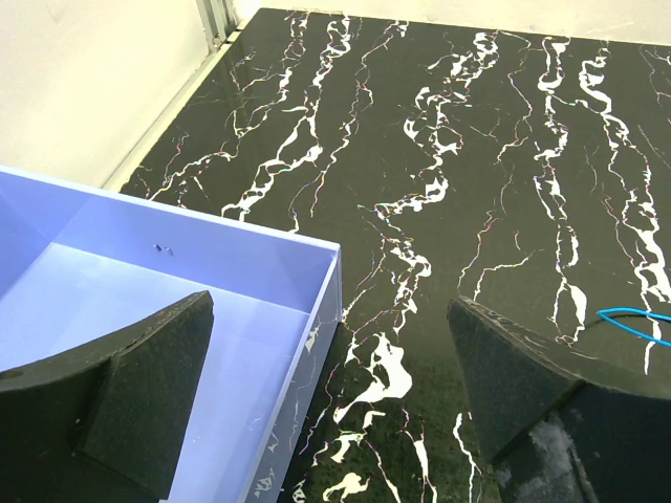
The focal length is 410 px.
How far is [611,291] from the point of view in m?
0.26

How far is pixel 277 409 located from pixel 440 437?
0.10m

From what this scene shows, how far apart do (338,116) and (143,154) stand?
0.18m

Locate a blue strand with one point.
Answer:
(620, 324)

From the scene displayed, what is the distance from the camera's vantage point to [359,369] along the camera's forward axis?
0.24m

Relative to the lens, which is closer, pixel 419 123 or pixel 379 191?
pixel 379 191

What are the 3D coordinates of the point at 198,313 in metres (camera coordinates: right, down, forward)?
(-0.046, 0.019, 0.134)

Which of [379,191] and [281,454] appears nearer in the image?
[281,454]

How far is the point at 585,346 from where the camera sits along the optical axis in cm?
24.0

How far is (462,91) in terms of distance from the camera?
0.39 meters

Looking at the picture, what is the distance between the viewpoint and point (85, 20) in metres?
0.34

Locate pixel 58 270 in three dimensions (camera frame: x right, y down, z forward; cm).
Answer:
(-19.2, 1.1, 27.9)

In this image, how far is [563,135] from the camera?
13.69 inches

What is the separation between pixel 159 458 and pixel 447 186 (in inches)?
10.71

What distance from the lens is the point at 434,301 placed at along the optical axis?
0.26 m

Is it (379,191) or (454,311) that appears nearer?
(454,311)

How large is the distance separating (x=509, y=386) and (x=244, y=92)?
37.8 cm

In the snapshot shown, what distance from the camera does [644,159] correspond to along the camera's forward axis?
1.075 feet
